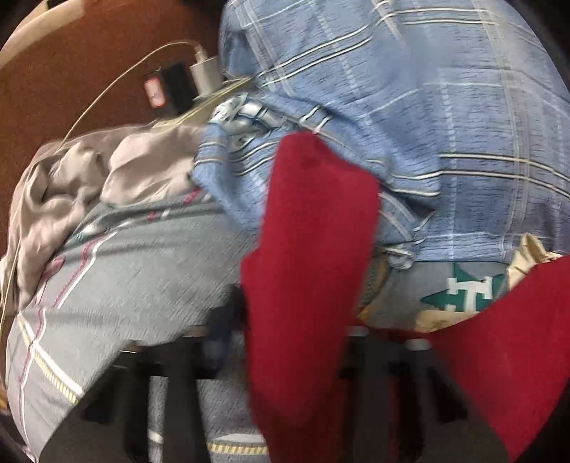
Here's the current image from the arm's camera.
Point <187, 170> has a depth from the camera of 136 millimeters.
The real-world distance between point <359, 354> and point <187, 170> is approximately 143 millimeters.
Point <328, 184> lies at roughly 104 millimeters from the camera.
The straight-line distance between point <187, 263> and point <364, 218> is 98 millimeters.
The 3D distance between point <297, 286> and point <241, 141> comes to 119 millimeters.
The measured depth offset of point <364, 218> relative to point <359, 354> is 35 millimeters.
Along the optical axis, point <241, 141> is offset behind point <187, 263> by 33 millimeters.
